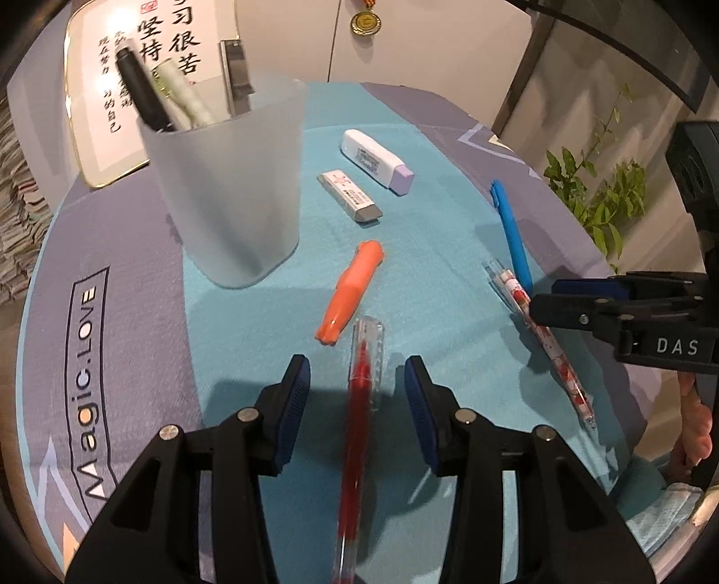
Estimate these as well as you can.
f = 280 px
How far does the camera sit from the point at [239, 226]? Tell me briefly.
Roughly 10.7 centimeters.
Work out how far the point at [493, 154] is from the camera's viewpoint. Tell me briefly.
28.7 centimeters or so.
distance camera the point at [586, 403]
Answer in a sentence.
The point at [586, 403] sits about 12.2 centimeters away.
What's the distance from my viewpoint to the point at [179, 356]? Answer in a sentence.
Its depth is about 11.4 centimeters.
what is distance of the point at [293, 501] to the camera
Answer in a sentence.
The depth is 9.0 centimeters.
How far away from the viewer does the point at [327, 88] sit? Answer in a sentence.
It's about 32.5 centimeters away.
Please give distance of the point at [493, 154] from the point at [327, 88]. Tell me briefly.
Roughly 25.5 centimeters.
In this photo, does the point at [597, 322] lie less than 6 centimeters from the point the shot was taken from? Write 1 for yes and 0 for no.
0
